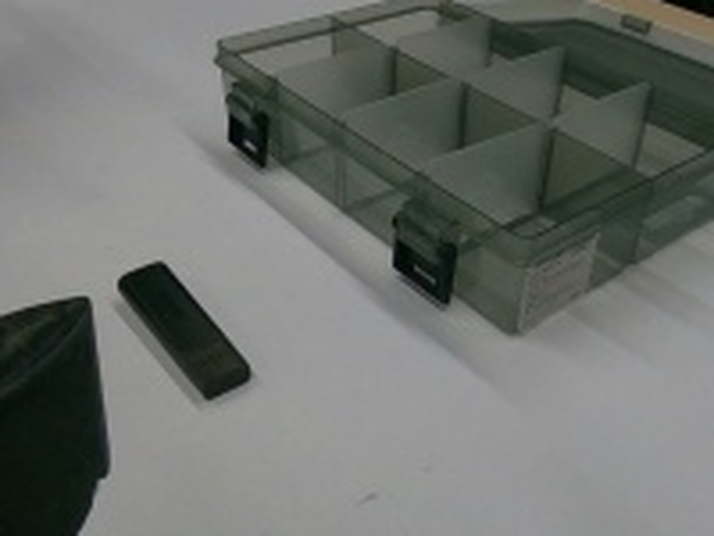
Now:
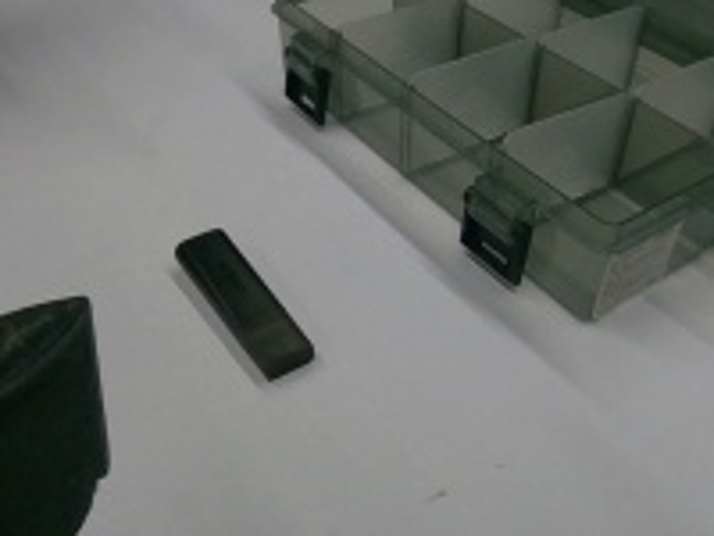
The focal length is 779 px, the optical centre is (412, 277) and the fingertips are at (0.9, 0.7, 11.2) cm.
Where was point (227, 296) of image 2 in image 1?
[168, 323]
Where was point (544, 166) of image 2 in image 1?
[469, 192]
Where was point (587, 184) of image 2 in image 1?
[514, 209]
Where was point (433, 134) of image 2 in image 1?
[368, 169]
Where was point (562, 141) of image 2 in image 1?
[484, 167]
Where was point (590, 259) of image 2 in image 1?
[510, 272]
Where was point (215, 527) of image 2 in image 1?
out of view
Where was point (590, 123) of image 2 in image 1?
[511, 151]
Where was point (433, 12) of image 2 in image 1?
[368, 59]
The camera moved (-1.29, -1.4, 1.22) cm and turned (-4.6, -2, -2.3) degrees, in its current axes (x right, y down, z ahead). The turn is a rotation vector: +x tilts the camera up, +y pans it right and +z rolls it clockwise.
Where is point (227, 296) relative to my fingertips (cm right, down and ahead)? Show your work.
In image 1: (168, 323)
Lens distortion: small
With the camera's turn undone = (168, 323) rotated by (4.6, 2, 2.3) degrees = (197, 251)
Parallax in y = 251 − 296 = -45 px
Pixels from centre = 251 − 277 = -26 px
Depth = (focal length × move down − pixels from centre × move ahead) / parallax = (779 × (-1.4) − (-26) × 1.22) / (-45) = (-1090.6 − (-31.72)) / (-45) = -1058.88 / (-45) = 23.5 cm
Right of the camera = (x − centre x) × depth / focal length = (227 − 412) × 23.5 / 779 = -5.6 cm
Down from the camera = (y − centre y) × depth / focal length = (296 − 277) × 23.5 / 779 = 0.6 cm
Offset = (right, down, depth) − fingertips = (-5.6, 0.6, 23.5) − (0.9, 0.7, 11.2) = (-6.5, -0.1, 12.3) cm
If I closed now, would that point be between the fingertips? no
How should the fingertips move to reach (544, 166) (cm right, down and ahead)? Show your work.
In image 1: (469, 192)
Lens distortion: small
With the camera's turn undone = (469, 192) rotated by (4.6, 2, 2.3) degrees = (502, 131)
Parallax in x = 502 − 544 = -42 px
Pixels from centre = 502 − 412 = 90 px
Depth = (focal length × move right − pixels from centre × move ahead) / parallax = (779 × (-1.29) − 90 × 1.22) / (-42) = (-1004.91 − 109.8) / (-42) = -1114.71 / (-42) = 26.5 cm
Right of the camera = (x − centre x) × depth / focal length = (544 − 412) × 26.5 / 779 = 4.5 cm
Down from the camera = (y − centre y) × depth / focal length = (166 − 277) × 26.5 / 779 = -3.8 cm
Offset = (right, down, depth) − fingertips = (4.5, -3.8, 26.5) − (0.9, 0.7, 11.2) = (3.6, -4.5, 15.3) cm
If I closed now, would that point be between the fingertips? no
